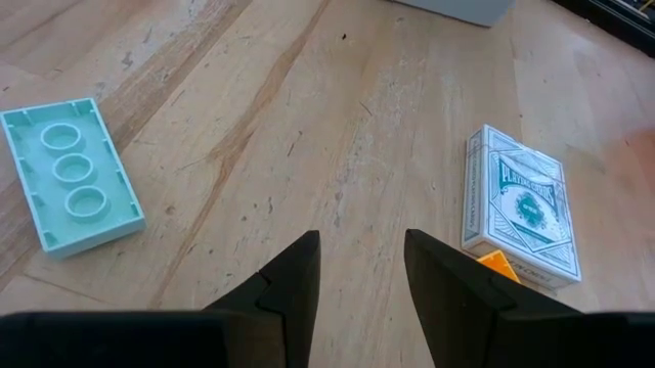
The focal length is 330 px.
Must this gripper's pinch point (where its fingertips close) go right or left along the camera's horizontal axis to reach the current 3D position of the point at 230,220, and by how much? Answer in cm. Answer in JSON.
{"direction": "left", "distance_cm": 5.5}

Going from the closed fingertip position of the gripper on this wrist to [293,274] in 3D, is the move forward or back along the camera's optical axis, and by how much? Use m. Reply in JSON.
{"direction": "back", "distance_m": 0.036}

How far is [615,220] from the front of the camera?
25.4 cm

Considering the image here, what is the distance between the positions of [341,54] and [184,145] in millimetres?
136

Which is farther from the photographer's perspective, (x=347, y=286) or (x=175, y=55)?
(x=175, y=55)

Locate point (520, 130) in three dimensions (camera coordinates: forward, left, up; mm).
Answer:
(271, -158, 46)

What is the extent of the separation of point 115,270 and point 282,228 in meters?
0.069

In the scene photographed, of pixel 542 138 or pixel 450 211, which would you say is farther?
pixel 542 138

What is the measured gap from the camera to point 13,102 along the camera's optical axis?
0.145 metres

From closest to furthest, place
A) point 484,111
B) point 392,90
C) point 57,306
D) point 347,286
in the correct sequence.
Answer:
point 57,306 → point 347,286 → point 392,90 → point 484,111

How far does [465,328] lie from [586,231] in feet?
0.758

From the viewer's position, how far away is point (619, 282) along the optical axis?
219 mm

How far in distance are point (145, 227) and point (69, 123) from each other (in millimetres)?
55

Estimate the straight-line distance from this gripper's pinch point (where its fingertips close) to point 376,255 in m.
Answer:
0.062

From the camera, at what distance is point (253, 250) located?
148 mm

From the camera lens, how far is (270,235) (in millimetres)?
154

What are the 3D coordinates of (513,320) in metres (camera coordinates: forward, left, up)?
(0.053, -0.030, -0.022)

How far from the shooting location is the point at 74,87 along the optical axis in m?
0.158

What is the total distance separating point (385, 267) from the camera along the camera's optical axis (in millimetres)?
166

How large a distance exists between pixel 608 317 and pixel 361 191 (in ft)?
0.491

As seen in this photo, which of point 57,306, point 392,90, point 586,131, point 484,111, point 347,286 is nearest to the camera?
point 57,306

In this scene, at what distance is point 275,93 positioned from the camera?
200mm

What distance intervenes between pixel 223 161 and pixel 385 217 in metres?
0.090

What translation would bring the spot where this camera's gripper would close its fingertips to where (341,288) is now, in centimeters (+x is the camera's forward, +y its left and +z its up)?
(4.3, 0.5, -2.9)

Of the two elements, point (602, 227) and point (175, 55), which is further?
point (602, 227)

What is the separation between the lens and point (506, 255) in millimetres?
177

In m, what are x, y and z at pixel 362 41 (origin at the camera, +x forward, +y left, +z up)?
(0.259, -0.027, 0.114)
